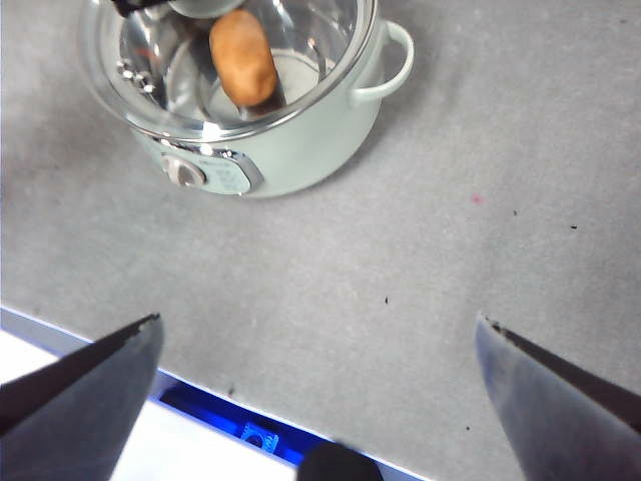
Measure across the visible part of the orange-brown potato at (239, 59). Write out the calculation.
Physical size ≈ 4.9 cm
Endpoints: (216, 68), (269, 48)
Size in pixels = √((269 − 216)² + (68 − 48)²) = 57 px
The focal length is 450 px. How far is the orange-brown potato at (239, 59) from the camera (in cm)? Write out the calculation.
Depth = focal length × physical size / size in pixels = 450 × 4.9 / 57 = 38.7 cm
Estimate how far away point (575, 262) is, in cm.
41.4
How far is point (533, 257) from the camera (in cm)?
41.9
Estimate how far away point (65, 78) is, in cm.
54.6
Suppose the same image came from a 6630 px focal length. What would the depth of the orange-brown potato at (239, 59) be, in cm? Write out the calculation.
Depth = focal length × physical size / size in pixels = 6630 × 4.9 / 57 = 569.9 cm
